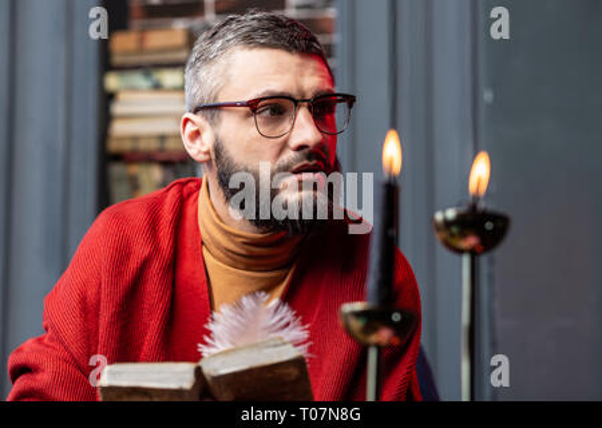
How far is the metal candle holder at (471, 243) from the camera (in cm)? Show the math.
Opposite edges: (443, 209), (473, 400)
Physical size ≈ 15.9 cm
Apparent size = √((473 − 443)² + (400 − 209)²) = 193 px
Focal length ≈ 1860 px
Depth = focal length × physical size ÷ apparent size = 1860 × 15.9 ÷ 193 = 153.2 cm
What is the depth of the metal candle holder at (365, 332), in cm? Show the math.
Opposite edges: (376, 305), (376, 401)
Physical size ≈ 7.4 cm
Apparent size = 401 − 305 = 96 px
Depth = focal length × physical size ÷ apparent size = 1860 × 7.4 ÷ 96 = 143.4 cm
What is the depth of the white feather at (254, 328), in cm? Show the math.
Opposite edges: (198, 345), (310, 344)
Physical size ≈ 13.1 cm
Apparent size = √((310 − 198)² + (345 − 344)²) = 112 px
Depth = focal length × physical size ÷ apparent size = 1860 × 13.1 ÷ 112 = 217.6 cm
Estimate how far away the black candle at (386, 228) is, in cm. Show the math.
Opposite edges: (392, 129), (378, 306)
Physical size ≈ 13.5 cm
Apparent size = √((392 − 378)² + (306 − 129)²) = 178 px
Depth = focal length × physical size ÷ apparent size = 1860 × 13.5 ÷ 178 = 141.1 cm
